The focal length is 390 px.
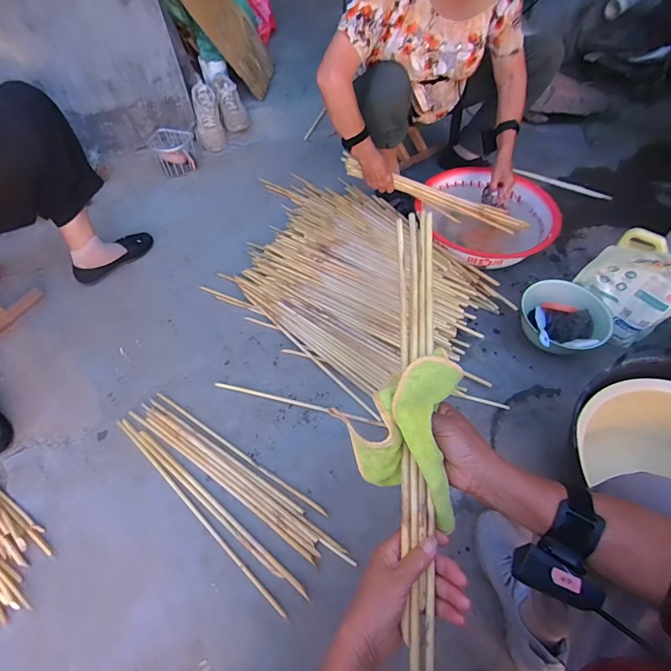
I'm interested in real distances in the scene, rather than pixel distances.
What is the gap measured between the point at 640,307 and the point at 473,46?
716mm

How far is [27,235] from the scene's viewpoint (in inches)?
46.85

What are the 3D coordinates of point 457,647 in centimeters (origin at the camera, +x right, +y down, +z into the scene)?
(19.9, 50.7, 62.9)

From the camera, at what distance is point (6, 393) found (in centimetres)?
88.8

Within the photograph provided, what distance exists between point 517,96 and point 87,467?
1.316 metres

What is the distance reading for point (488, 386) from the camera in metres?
0.846

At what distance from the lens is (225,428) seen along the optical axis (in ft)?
2.754

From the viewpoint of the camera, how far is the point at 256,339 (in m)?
0.965

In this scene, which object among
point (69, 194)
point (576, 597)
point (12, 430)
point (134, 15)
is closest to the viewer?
point (576, 597)

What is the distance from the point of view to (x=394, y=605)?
34.7 cm

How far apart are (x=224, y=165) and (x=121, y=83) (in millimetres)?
372

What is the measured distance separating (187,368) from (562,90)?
4.865 feet

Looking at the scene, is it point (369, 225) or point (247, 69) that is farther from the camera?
point (247, 69)

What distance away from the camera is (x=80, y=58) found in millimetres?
1145

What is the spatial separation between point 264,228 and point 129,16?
0.702m

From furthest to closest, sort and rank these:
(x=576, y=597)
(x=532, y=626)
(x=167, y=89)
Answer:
(x=167, y=89) > (x=532, y=626) > (x=576, y=597)

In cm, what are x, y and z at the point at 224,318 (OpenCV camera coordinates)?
(-28.7, -4.4, 99.6)

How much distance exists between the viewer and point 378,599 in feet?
1.152

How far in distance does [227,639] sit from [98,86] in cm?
150.9

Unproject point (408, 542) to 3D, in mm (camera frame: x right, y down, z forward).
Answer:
(73, 207, 385)

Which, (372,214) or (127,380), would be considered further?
(372,214)

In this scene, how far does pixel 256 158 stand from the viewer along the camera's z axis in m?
1.379

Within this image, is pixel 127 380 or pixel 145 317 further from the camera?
pixel 145 317
